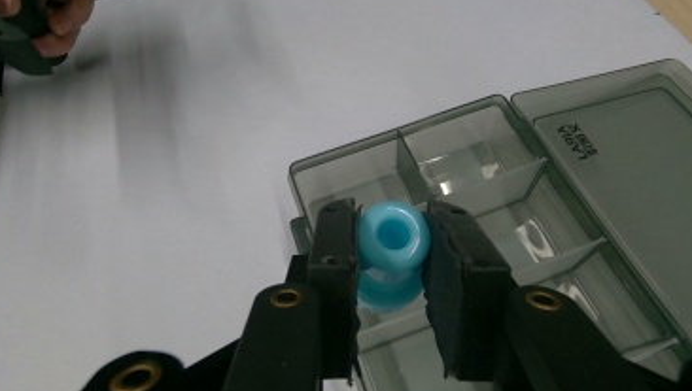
[request] What's the z-distance of the small blue plastic spool near 394,237 from the camera? Reply in plain English.
[reply] The small blue plastic spool near 394,237 lies at roughly 86mm from the camera.
[request] What's the z-distance of the lid near 651,174 from the camera? Reply in plain English.
[reply] The lid near 651,174 lies at roughly 245mm from the camera.
[request] What's the z-distance of the dividers near 479,197 from the camera? Reply in plain English.
[reply] The dividers near 479,197 lies at roughly 221mm from the camera.
